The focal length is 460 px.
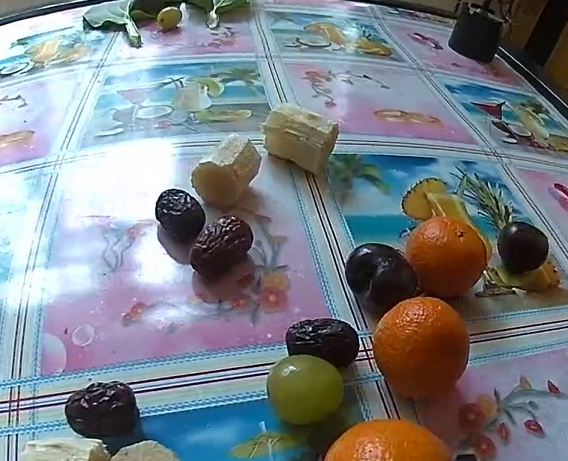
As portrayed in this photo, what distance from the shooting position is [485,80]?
438 millimetres

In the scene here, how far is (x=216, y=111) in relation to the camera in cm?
30.4

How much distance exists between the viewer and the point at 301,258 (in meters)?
0.211

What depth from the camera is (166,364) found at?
0.165 meters

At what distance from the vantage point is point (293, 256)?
212 millimetres

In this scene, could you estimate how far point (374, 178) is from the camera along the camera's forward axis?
0.266 metres

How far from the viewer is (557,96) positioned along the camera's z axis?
0.435 meters

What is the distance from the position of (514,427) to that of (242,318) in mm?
120

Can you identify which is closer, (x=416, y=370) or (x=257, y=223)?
(x=416, y=370)

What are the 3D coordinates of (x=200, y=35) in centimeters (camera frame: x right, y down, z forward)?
(-8.8, -19.3, 42.0)

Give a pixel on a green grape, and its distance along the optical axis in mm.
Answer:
[305,389], 143 mm

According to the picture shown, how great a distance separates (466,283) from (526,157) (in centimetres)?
18.9

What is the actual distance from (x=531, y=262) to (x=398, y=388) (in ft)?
0.375

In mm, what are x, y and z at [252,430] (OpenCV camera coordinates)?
(-13, 68, 149)

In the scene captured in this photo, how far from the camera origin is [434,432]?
0.500ft

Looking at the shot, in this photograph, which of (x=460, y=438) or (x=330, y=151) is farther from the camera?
(x=330, y=151)

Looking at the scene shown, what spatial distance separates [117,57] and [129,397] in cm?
33.0

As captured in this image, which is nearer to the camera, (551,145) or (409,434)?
(409,434)
